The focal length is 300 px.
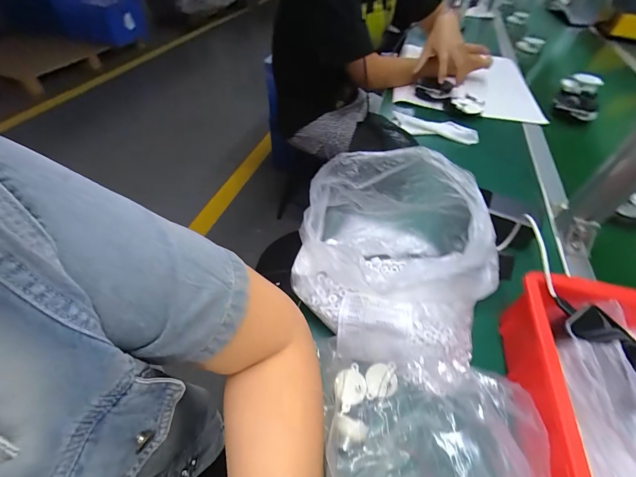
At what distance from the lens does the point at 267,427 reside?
240mm

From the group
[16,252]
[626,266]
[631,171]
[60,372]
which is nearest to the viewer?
[16,252]

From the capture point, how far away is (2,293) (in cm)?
13.2

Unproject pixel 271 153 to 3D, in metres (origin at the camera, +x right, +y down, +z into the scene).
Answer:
(-0.199, -0.364, 1.288)

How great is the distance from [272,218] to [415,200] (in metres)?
1.187

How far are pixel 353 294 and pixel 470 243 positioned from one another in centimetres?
14.7

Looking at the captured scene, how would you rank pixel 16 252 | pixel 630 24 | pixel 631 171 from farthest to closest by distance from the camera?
pixel 630 24 → pixel 631 171 → pixel 16 252

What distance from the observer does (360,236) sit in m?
0.402

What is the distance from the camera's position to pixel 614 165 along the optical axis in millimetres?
409

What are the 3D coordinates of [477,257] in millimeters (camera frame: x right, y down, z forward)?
(130, 15, 245)

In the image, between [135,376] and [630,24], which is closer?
[135,376]

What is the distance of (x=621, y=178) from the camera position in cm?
40.7

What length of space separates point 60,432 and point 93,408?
0.018m

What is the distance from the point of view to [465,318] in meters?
0.342

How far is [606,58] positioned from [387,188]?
1.577 meters

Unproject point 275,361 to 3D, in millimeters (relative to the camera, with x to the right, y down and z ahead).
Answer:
(-37, 108, 265)

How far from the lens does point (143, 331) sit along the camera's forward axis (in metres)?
0.191

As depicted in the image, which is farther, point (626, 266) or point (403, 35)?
point (403, 35)

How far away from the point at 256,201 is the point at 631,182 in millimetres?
1294

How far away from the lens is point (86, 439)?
0.186 m

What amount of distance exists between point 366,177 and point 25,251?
0.256 m

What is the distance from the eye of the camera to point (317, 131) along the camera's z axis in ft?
3.320

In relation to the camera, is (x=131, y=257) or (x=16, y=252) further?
(x=131, y=257)
